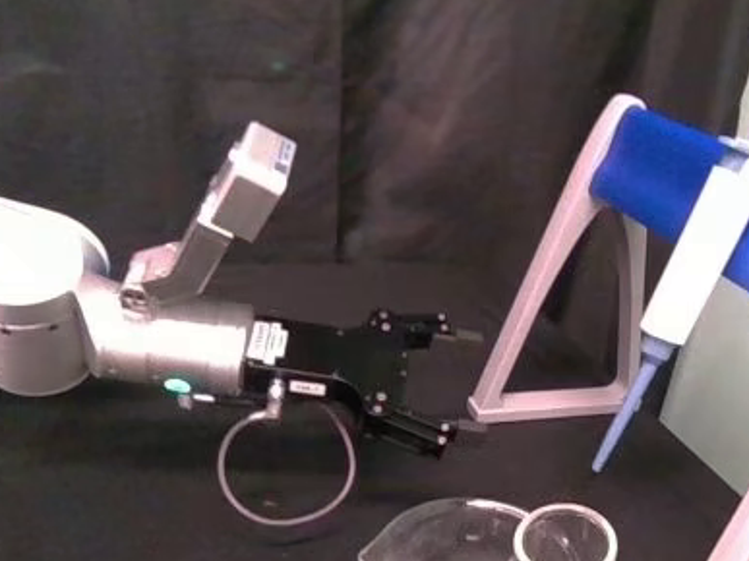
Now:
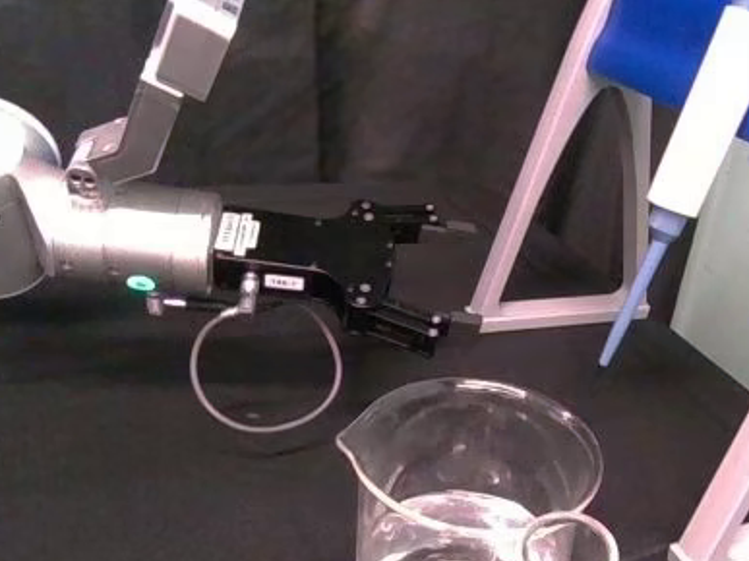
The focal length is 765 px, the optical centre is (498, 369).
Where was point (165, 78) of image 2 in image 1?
[219, 222]
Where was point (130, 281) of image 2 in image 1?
[168, 383]
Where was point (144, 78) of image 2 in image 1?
[199, 220]
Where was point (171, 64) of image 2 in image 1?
[226, 212]
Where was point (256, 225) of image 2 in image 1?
[284, 334]
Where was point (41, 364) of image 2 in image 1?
[74, 446]
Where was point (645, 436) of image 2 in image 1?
[633, 532]
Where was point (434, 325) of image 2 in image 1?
[443, 433]
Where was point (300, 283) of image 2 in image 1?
[322, 389]
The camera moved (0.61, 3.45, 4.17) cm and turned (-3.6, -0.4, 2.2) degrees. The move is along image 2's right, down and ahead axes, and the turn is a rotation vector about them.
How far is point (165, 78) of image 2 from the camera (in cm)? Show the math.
Match in image 1: (219, 222)
Lens distortion: small
With the camera's turn undone = (219, 222) rotated by (3.6, 0.4, -2.2) degrees = (215, 183)
Disparity in y = 183 − 78 = 105 px
Pixels from centre = 183 − 369 = -186 px
Depth = (focal length × move down − pixels from centre × move ahead) ÷ disparity = (765 × 3.45 − (-186) × 4.17) ÷ 105 = (2639.25 − (-775.62)) ÷ 105 = 3414.87 ÷ 105 = 32.5 cm
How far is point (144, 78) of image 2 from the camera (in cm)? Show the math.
Match in image 1: (199, 220)
Lens distortion: small
With the camera's turn undone = (199, 220) rotated by (3.6, 0.4, -2.2) degrees = (195, 182)
Disparity in y = 182 − 78 = 104 px
Pixels from centre = 182 − 369 = -187 px
Depth = (focal length × move down − pixels from centre × move ahead) ÷ disparity = (765 × 3.45 − (-187) × 4.17) ÷ 104 = (2639.25 − (-779.79)) ÷ 104 = 3419.04 ÷ 104 = 32.9 cm
